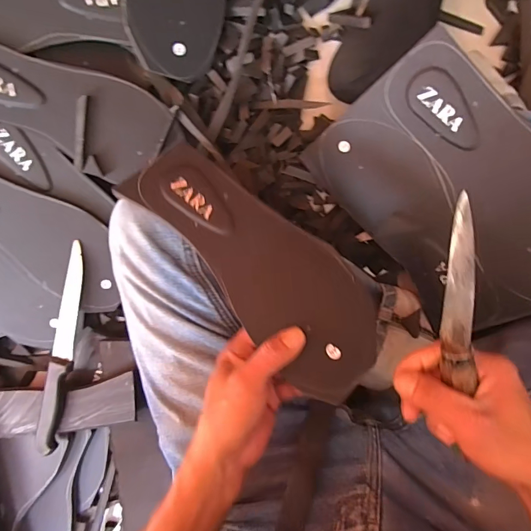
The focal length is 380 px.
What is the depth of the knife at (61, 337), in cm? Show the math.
Edge pixels: (81, 243), (41, 453)
Real size parallel to the image plane ≈ 25.3 cm
Size in pixels = √((81 − 41)² + (453 − 243)²) = 214 px
Depth = focal length × real size / size in pixels = 380 × 25.3 / 214 = 44.9 cm
